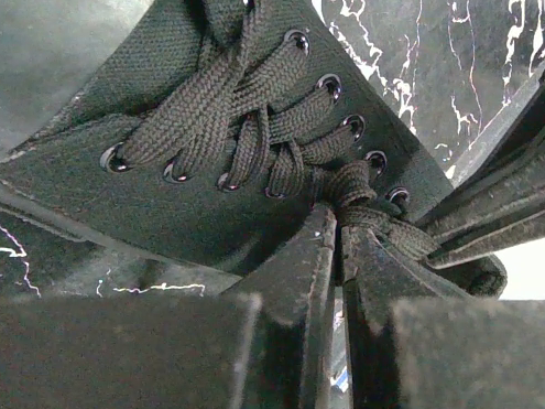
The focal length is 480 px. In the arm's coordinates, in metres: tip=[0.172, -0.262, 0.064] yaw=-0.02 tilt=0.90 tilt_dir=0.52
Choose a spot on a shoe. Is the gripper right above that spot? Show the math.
Shoe: pixel (228, 125)
Spot straight below the gripper: (337, 211)
Error right in the picture: about -0.033 m
Error up in the picture: about 0.037 m
Picture right, in the arm's axes = (cos(yaw), sin(yaw)) = (cos(-0.02), sin(-0.02)) = (1.000, -0.020)
Picture up, in the arm's axes = (-sin(yaw), cos(yaw)) = (0.020, 1.000)
Move = error right * picture right + error up * picture up = -0.033 * (1.000, -0.020) + 0.037 * (0.020, 1.000) = (-0.032, 0.038) m
New position = tip + move = (0.172, -0.262) + (-0.032, 0.038) = (0.140, -0.224) m
Distance to move = sqrt((-0.032)^2 + 0.038^2) = 0.050 m
Lined up (within 0.02 m)? 0.050 >= 0.02, so no
